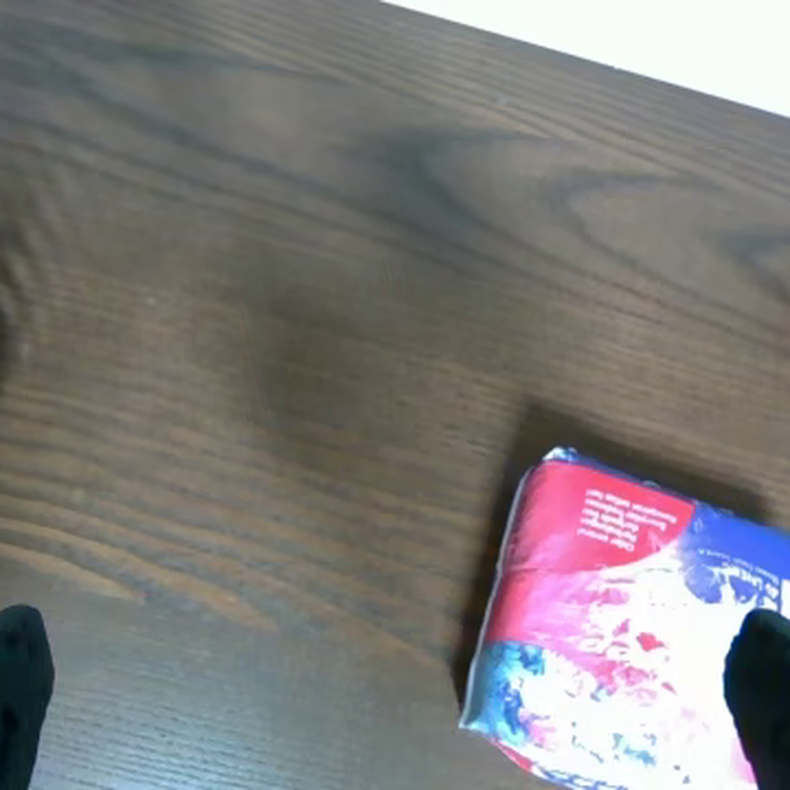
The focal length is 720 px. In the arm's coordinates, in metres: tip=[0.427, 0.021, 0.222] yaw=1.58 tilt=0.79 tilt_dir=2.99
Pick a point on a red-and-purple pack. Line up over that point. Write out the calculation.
Red-and-purple pack: pixel (644, 615)
Going straight down, the gripper lands at: (300, 637)
Error right in the picture ~ 0.129 m
Error up in the picture ~ 0.009 m
Picture right, in the arm's axes = (cos(yaw), sin(yaw)) = (cos(1.58), sin(1.58)) = (-0.009, 1.000)
Picture up, in the arm's axes = (-sin(yaw), cos(yaw)) = (-1.000, -0.009)
Move = error right * picture right + error up * picture up = 0.129 * (-0.009, 1.000) + 0.009 * (-1.000, -0.009) = (-0.010, 0.129) m
Goal = tip + move = (0.427, 0.021) + (-0.010, 0.129) = (0.417, 0.150) m
Length of the move = sqrt((-0.010)**2 + 0.129**2) = 0.129 m
Lined up before moving (within 0.02 m)? 0.129 >= 0.02, so no
